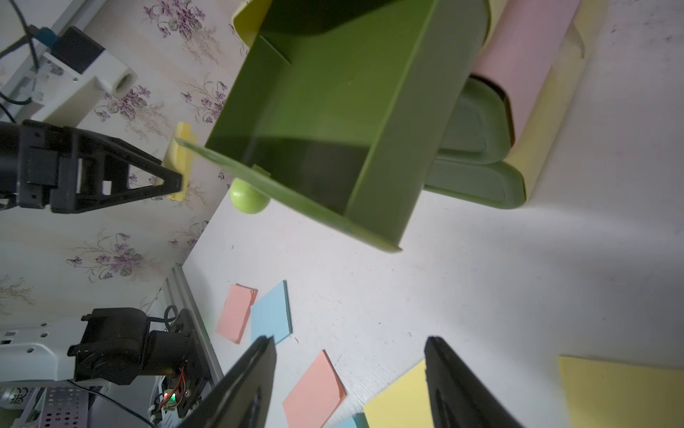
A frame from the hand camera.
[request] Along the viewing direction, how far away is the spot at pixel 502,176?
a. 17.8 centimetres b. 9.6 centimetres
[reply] a
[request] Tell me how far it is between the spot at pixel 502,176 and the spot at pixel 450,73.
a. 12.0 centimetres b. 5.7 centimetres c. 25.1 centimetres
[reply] a
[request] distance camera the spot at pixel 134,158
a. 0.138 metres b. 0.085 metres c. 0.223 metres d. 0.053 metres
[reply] c
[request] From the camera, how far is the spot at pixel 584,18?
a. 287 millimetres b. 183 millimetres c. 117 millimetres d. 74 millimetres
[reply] b
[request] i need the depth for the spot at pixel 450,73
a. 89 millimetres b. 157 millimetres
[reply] a
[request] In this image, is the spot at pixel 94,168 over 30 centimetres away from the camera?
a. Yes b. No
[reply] b
